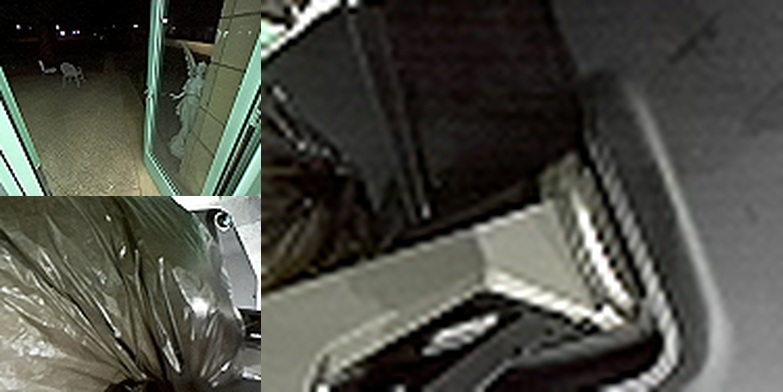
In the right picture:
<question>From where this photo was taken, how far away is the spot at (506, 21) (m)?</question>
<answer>Around 0.464 metres</answer>
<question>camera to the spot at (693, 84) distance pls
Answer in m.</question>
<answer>Around 0.395 metres</answer>
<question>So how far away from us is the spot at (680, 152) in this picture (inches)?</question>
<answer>Around 15.6 inches</answer>
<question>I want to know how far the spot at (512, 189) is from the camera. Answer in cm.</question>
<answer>Around 37.8 centimetres</answer>
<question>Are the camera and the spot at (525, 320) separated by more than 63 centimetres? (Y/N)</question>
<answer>N</answer>
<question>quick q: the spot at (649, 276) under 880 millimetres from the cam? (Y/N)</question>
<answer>Y</answer>
